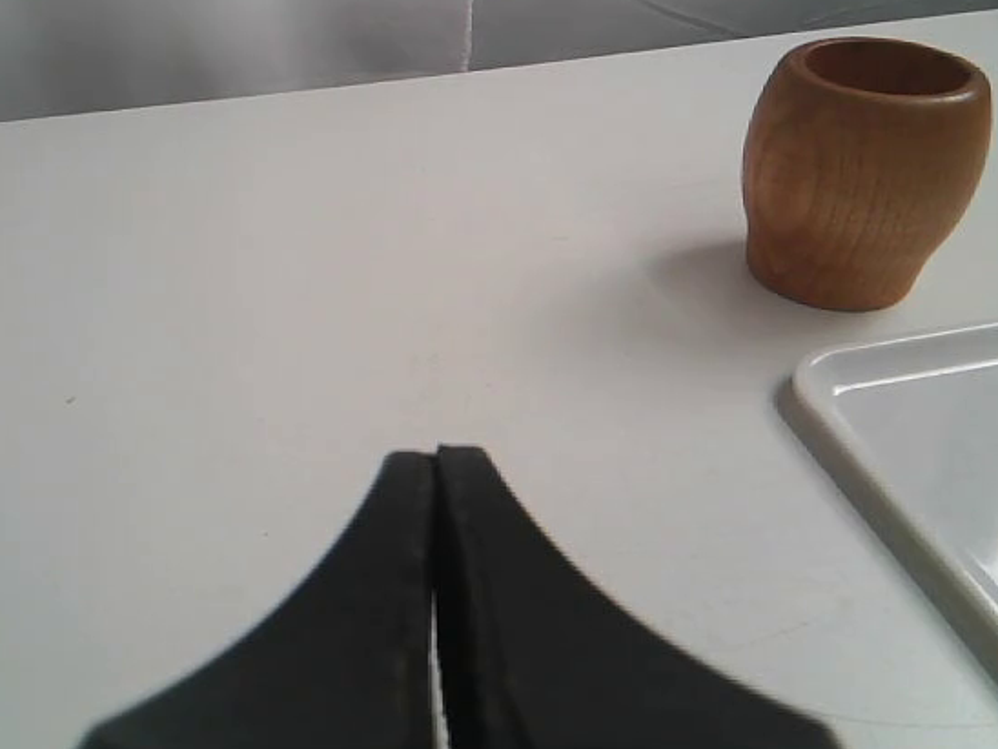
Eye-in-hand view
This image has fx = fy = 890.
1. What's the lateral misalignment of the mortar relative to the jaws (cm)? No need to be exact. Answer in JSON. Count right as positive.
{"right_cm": 17}
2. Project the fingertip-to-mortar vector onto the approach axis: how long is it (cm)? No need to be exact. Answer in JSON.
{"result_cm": 25}
